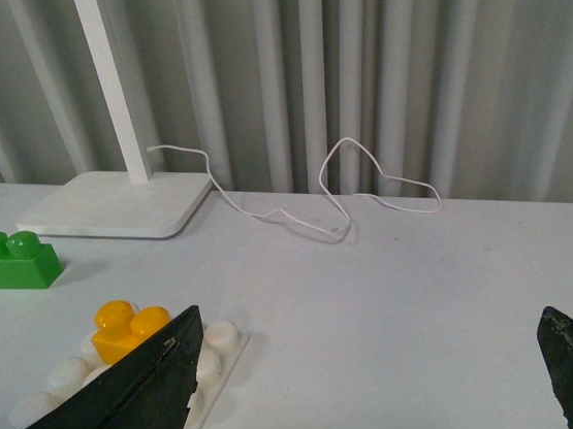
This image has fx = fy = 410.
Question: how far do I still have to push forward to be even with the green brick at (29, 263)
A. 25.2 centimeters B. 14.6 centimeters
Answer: A.

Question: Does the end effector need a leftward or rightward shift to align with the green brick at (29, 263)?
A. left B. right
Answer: A.

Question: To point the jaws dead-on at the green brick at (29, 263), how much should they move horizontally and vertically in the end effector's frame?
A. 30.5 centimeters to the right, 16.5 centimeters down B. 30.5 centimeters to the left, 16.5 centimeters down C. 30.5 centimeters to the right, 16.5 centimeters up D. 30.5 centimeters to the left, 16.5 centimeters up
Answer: B.

